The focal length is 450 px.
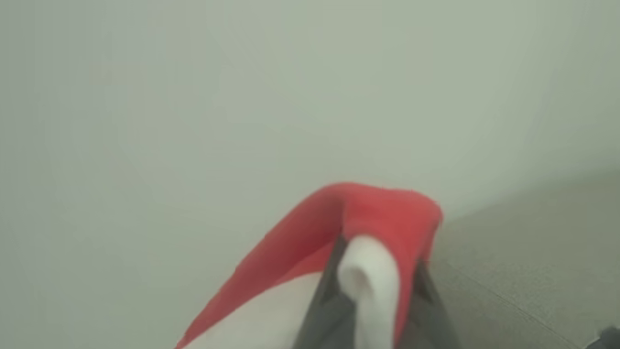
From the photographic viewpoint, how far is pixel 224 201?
0.68 metres

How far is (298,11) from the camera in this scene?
636mm

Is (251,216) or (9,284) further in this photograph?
(251,216)

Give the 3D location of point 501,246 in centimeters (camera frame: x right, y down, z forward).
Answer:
(26.3, 9.9, 58.4)

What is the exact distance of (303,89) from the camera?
67.8 cm

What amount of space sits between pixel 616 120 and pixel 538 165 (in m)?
0.32

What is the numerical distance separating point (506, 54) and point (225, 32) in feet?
1.74

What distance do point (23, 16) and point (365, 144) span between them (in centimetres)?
47.5

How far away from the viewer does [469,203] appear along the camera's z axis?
3.007 feet

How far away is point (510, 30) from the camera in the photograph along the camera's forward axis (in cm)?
80.7

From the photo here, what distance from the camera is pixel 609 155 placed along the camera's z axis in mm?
1122

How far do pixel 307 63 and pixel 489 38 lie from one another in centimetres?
36.5

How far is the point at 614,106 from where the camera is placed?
1058 mm

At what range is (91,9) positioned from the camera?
21.03 inches

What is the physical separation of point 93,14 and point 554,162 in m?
0.96

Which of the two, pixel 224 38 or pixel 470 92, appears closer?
pixel 224 38

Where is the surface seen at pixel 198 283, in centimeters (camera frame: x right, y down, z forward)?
(-16.6, 16.5, 70.4)

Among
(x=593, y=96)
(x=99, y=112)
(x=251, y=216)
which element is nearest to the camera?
(x=99, y=112)

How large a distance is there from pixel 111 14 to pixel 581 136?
1014 millimetres

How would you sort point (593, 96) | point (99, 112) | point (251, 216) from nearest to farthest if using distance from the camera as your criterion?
point (99, 112) → point (251, 216) → point (593, 96)

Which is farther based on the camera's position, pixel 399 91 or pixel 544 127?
pixel 544 127

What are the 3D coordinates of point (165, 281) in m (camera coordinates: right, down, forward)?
(-0.205, 0.155, 0.677)

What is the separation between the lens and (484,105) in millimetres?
848
